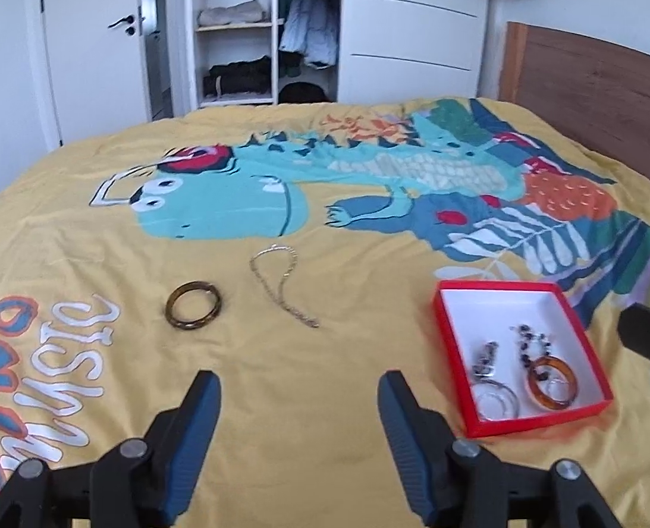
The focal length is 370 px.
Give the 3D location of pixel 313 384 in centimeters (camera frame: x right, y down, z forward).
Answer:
(-1.2, 12.6, 37.0)

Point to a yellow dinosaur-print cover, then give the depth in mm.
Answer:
(66, 267), 476 mm

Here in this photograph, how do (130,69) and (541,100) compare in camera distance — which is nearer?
(541,100)

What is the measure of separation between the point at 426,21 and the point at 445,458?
5.976 ft

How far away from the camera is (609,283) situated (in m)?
0.510

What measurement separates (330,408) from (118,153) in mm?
969

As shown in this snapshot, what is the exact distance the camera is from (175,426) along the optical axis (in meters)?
0.081

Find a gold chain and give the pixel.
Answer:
(278, 286)

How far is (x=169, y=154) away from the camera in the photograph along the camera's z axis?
2.883 ft

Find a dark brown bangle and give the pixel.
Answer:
(194, 304)

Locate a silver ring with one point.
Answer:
(498, 405)

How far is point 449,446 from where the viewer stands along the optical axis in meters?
0.077

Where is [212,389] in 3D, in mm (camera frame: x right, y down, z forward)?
(-35, 39, 105)

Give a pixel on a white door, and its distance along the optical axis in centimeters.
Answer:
[90, 19], 132.3 centimeters

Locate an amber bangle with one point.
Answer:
[553,383]

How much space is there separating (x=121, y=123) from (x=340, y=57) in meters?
1.224

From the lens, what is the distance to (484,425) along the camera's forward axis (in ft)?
1.011

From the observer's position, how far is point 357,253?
55.1 cm

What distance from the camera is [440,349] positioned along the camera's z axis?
0.411 meters

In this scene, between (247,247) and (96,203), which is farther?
(96,203)

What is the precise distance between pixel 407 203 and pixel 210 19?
1378mm

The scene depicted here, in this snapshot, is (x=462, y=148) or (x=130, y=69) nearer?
(x=462, y=148)

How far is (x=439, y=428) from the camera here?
0.085 meters
